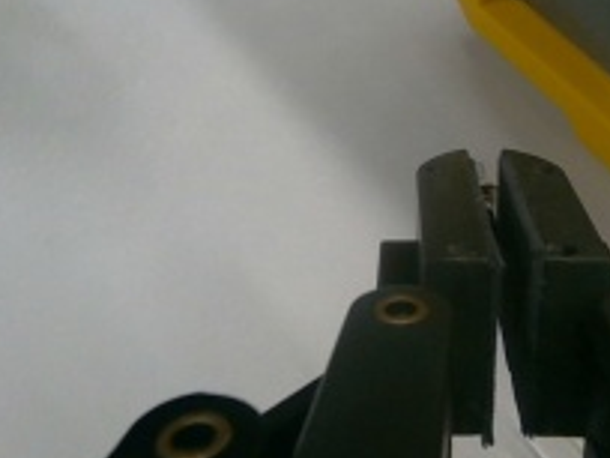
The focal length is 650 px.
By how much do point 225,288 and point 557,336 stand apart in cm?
17.3

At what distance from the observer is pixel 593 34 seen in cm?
21.8

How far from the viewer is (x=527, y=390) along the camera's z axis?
0.08 meters

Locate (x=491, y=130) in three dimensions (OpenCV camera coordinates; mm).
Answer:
(74, -39, 249)

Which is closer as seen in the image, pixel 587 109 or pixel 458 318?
pixel 458 318

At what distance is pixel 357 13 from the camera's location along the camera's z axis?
0.29m

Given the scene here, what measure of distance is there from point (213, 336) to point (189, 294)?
0.02 metres

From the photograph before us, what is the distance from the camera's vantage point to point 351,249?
23.7 centimetres

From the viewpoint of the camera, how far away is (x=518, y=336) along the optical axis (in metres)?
0.08

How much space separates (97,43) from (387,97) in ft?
0.44

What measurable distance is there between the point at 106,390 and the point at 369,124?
0.13m

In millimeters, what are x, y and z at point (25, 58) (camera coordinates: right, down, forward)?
(-120, -76, 306)

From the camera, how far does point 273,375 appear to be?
22.2 centimetres

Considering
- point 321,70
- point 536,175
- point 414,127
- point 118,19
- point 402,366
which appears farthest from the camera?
point 118,19

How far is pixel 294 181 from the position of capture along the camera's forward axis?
254 mm

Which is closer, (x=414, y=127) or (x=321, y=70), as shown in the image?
(x=414, y=127)

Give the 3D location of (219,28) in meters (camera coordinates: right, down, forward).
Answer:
(-0.037, -0.090, 0.297)

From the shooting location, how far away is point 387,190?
0.805 feet

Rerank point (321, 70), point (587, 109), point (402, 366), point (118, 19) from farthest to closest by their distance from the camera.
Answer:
1. point (118, 19)
2. point (321, 70)
3. point (587, 109)
4. point (402, 366)

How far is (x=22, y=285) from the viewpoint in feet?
0.83

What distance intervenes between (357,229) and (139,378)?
3.46 inches

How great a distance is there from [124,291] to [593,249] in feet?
0.65

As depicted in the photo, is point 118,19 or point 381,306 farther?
point 118,19
